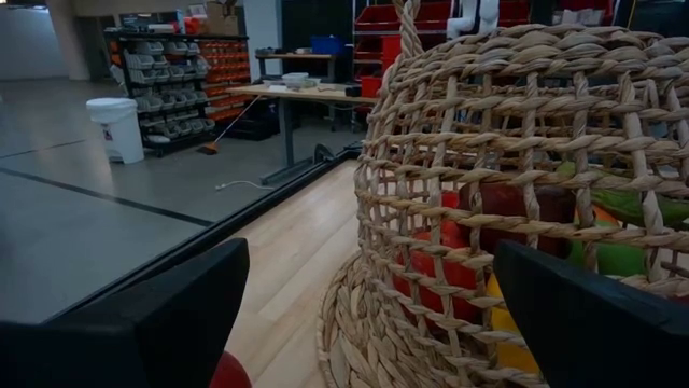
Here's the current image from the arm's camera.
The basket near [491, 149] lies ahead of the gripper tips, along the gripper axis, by 8.8 cm.
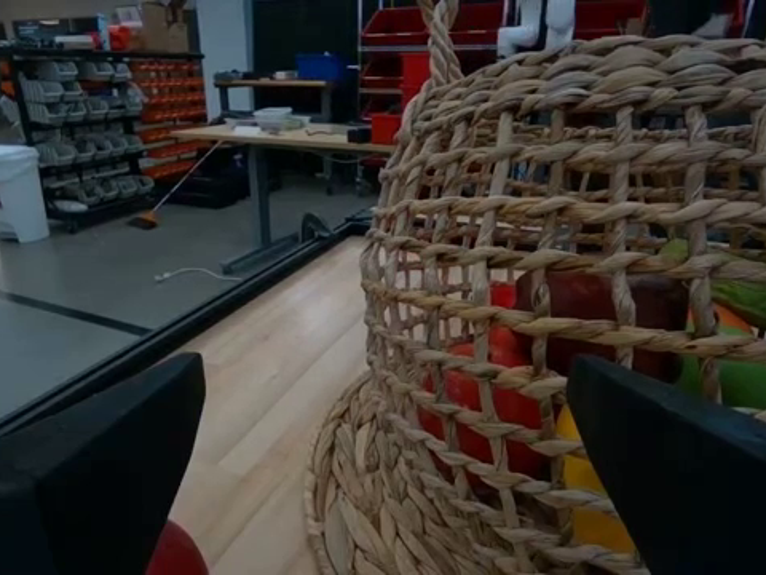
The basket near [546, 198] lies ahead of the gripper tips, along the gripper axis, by 9.5 cm.
